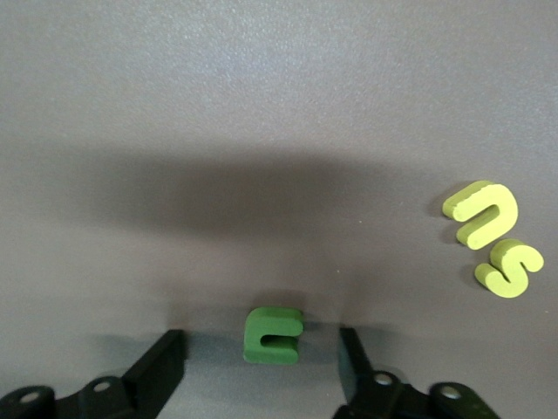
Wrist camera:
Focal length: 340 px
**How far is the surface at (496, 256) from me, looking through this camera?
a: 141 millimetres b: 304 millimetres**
a

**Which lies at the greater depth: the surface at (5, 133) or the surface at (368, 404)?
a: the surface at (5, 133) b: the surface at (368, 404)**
a

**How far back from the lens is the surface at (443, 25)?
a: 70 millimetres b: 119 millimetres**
b

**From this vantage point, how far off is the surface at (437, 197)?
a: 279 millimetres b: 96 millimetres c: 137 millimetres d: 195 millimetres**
c

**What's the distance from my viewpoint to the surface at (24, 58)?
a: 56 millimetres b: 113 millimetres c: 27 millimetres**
b

